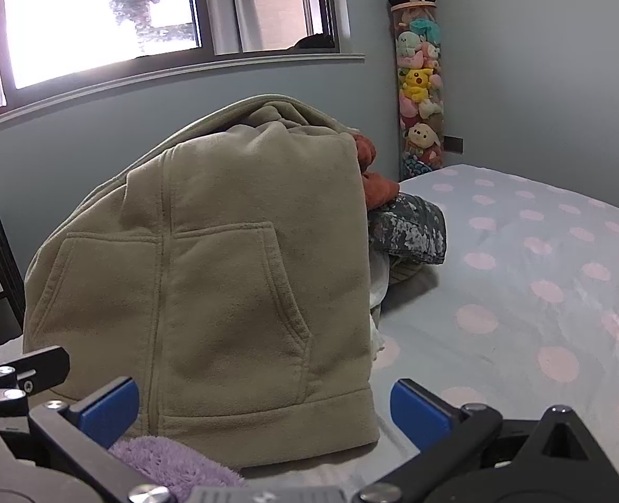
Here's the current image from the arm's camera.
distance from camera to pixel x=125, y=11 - 138.3 cm
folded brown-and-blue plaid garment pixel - folded brown-and-blue plaid garment not visible
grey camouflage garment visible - YES
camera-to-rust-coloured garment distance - 58.0 cm
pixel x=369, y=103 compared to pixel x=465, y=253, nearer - pixel x=465, y=253
